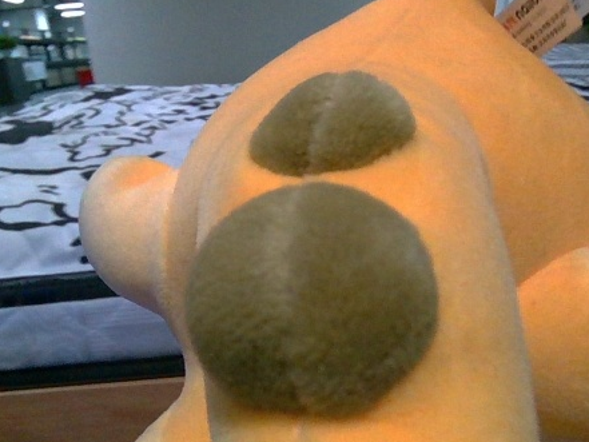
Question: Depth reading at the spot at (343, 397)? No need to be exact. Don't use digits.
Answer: Six centimetres

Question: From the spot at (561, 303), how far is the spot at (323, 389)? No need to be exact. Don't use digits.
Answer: Seven centimetres

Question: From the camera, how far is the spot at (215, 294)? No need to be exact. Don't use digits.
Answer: Six centimetres

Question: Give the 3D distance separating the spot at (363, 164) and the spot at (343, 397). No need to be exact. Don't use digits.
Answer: Three centimetres

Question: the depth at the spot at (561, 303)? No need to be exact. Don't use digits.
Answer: Ten centimetres

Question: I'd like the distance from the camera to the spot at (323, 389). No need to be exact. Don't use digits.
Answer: Six centimetres

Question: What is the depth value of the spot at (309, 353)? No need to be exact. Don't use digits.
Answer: Six centimetres

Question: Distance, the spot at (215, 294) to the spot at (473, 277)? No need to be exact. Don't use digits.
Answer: Three centimetres

